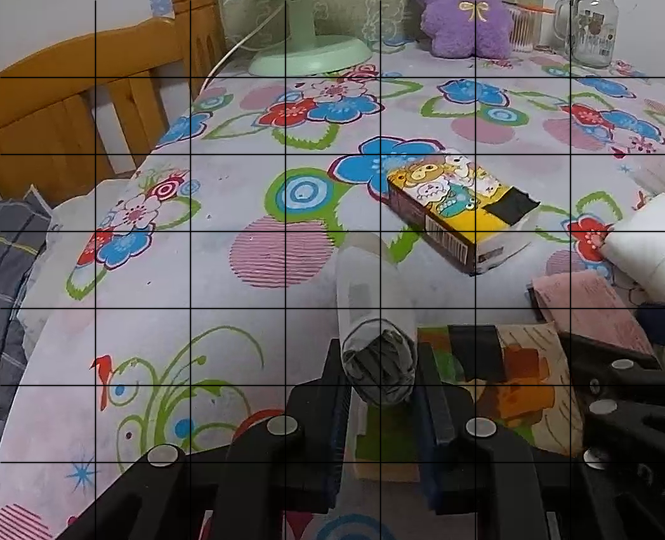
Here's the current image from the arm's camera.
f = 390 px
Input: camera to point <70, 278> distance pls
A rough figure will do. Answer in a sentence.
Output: It's 8 inches away.
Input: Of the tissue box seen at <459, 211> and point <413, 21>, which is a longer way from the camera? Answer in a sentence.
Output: My answer is point <413, 21>.
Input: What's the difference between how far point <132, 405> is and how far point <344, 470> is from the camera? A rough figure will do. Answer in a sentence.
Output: It's 1 inch deeper.
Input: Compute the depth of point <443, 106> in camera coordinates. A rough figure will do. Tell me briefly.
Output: About 13 inches from the camera.
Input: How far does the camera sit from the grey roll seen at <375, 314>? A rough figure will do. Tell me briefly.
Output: Approximately 4 inches.
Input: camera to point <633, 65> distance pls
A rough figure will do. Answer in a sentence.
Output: I'd estimate 22 inches.
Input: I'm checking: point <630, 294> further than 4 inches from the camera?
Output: Yes.
